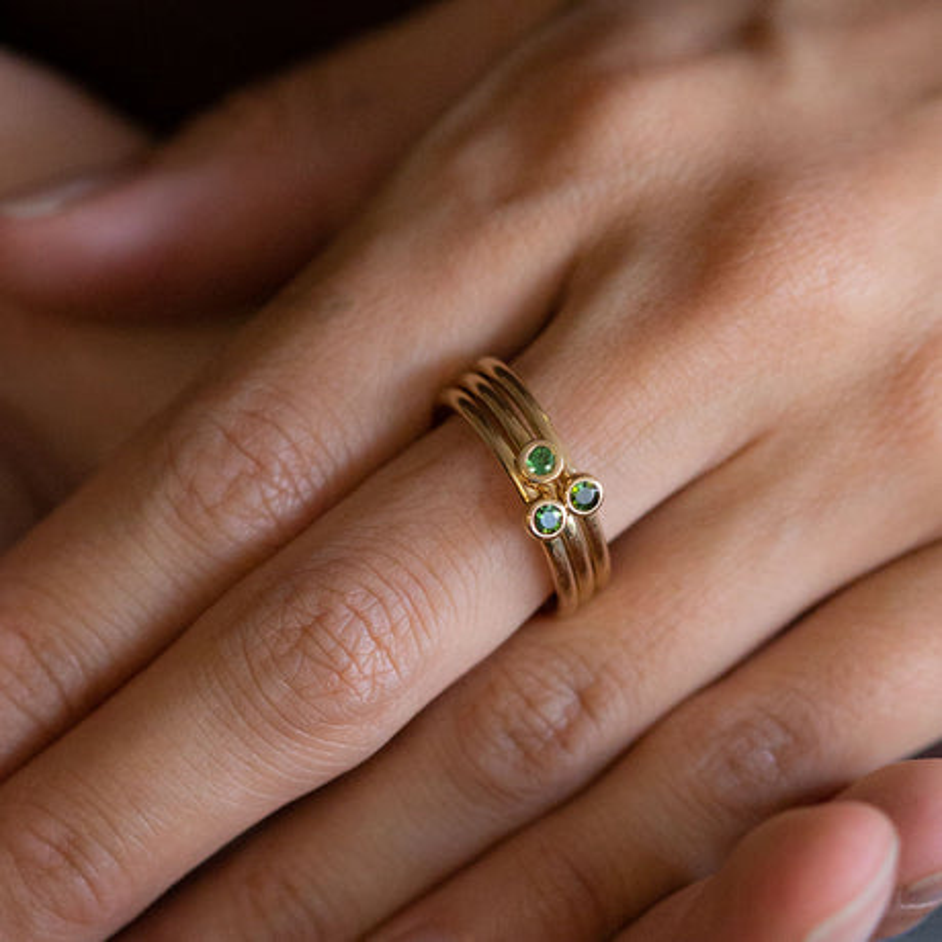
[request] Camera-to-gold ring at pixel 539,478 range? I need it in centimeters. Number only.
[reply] 13.2
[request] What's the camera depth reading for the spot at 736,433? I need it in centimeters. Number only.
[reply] 14.1
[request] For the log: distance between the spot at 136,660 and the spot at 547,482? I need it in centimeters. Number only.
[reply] 3.7
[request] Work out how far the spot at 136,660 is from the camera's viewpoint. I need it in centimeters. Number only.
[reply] 14.1
